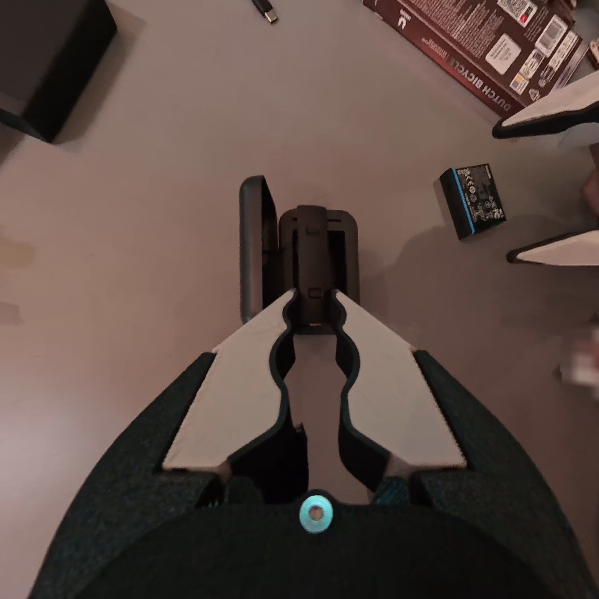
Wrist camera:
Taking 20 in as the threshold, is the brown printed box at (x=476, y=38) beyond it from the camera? no
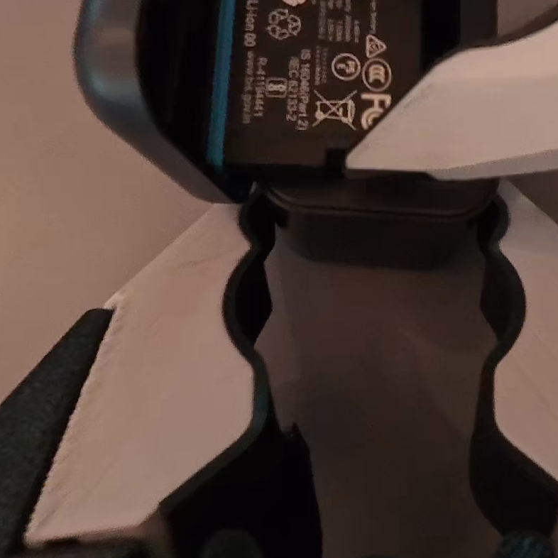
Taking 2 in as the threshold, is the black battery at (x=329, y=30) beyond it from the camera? yes
